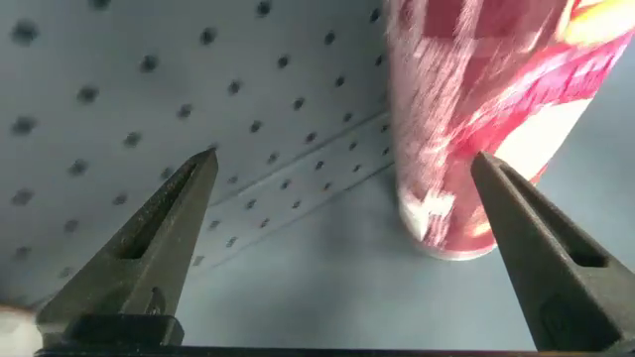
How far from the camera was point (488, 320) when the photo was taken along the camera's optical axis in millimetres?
176

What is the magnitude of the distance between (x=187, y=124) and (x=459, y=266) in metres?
0.172

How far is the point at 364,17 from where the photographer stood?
0.488 feet

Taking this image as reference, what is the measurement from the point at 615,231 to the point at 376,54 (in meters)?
0.178

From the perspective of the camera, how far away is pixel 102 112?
4.81 inches

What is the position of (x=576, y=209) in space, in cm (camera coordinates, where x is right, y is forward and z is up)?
(16.4, 20.3, -1.7)

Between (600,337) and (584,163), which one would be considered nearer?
(600,337)

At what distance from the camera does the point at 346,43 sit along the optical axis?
0.153m

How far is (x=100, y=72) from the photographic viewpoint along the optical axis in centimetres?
11.3

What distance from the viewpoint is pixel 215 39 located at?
12.5cm

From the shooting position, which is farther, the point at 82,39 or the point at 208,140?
the point at 208,140

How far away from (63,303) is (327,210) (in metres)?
0.176

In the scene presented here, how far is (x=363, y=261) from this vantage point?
0.208 metres

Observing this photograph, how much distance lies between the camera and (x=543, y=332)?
0.083 metres

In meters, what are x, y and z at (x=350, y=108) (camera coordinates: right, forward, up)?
(0.019, 0.183, 0.042)

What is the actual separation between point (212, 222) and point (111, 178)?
0.206 ft

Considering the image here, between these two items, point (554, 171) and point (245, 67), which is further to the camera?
point (554, 171)
